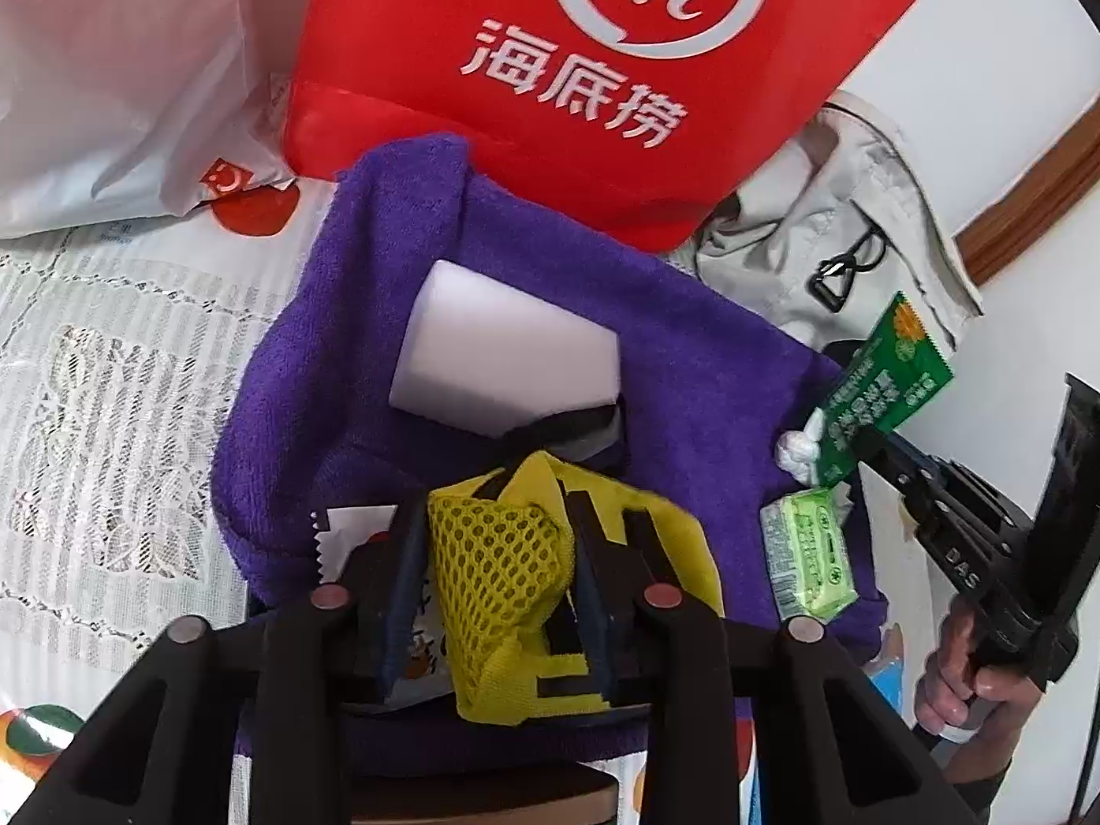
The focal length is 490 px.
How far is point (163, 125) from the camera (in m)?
0.126
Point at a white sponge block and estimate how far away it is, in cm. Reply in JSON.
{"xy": [491, 358], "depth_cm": 16.1}
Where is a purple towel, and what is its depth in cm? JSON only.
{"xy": [714, 379], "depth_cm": 25.9}
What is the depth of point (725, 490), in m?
0.226
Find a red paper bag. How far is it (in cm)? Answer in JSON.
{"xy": [627, 16], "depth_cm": 13.8}
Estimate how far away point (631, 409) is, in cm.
22.1
